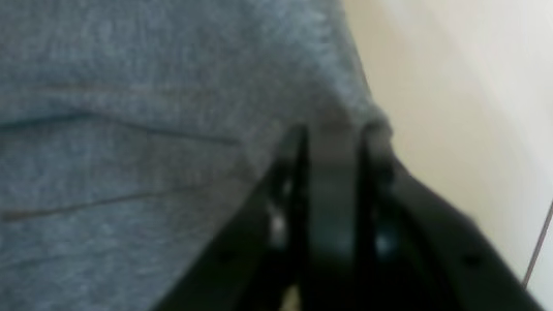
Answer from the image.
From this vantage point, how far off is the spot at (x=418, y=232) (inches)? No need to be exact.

3 inches

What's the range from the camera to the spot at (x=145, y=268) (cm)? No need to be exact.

22 centimeters

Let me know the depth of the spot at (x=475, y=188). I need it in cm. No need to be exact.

20 centimeters

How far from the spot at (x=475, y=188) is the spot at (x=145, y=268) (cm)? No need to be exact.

13 centimeters

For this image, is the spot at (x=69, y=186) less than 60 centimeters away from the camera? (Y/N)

Y

